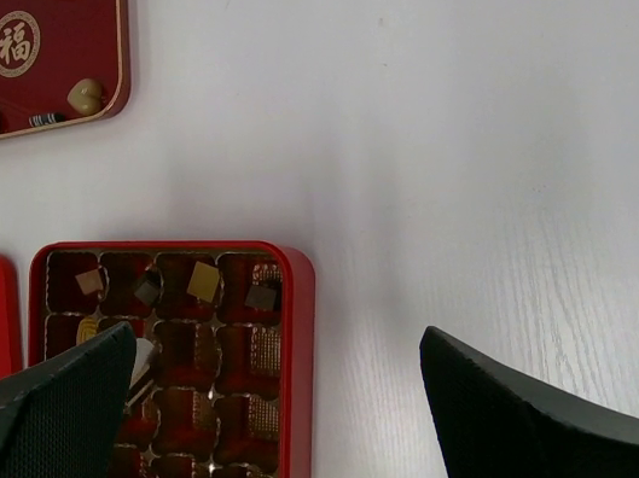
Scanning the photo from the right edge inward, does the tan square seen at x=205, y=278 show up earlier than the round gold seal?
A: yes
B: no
A
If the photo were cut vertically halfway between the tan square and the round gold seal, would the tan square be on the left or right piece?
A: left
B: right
B
